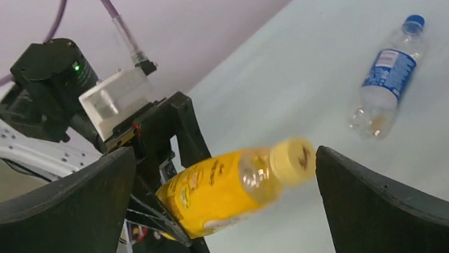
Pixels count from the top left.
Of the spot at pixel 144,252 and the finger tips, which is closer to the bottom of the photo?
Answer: the spot at pixel 144,252
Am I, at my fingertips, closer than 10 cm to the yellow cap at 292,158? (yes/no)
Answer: yes
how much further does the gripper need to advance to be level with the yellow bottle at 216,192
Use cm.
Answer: approximately 3.0 cm
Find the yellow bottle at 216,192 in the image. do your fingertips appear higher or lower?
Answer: higher
